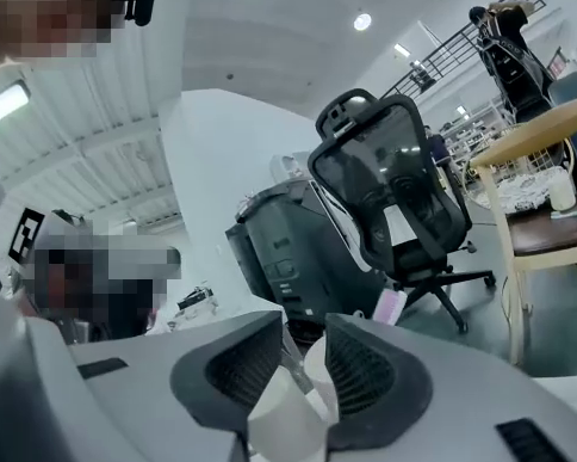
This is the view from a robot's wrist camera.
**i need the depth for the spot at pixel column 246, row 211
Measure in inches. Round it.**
47 inches.

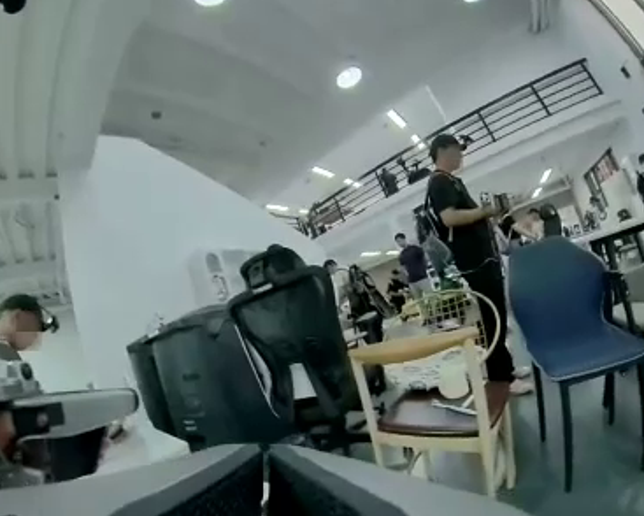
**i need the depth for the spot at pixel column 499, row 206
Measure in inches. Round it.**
52 inches.

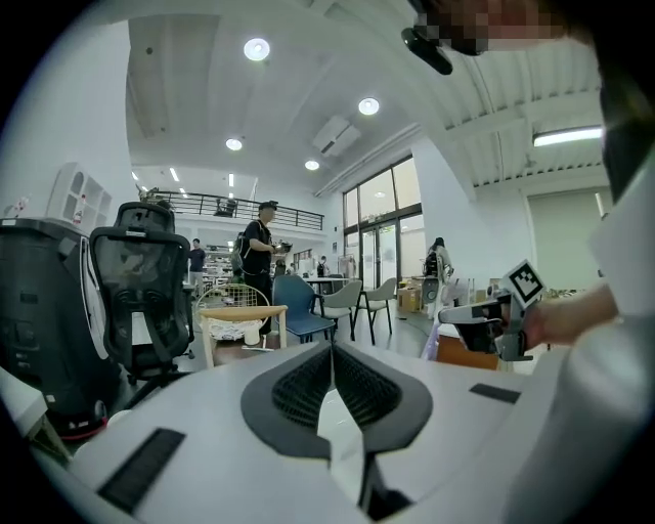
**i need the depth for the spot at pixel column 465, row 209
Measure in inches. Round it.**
101 inches.

